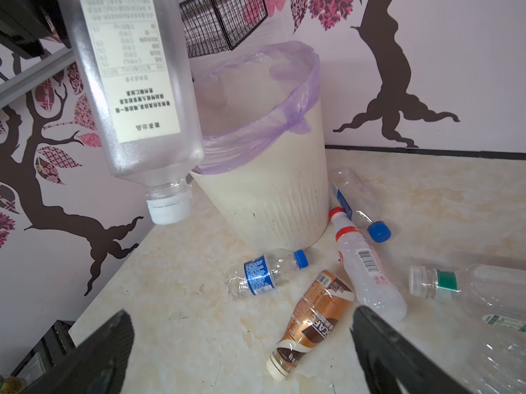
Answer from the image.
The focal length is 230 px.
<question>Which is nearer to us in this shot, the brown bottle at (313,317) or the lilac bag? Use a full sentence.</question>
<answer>Of the brown bottle at (313,317) and the lilac bag, nearest the camera position is the lilac bag.</answer>
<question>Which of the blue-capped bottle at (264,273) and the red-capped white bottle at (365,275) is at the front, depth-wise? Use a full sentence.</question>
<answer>In the comparison between the blue-capped bottle at (264,273) and the red-capped white bottle at (365,275), the closer to the camera is the red-capped white bottle.</answer>
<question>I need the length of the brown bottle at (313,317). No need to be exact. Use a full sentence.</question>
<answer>Tip to tip, the brown bottle at (313,317) measures about 6 inches.</answer>
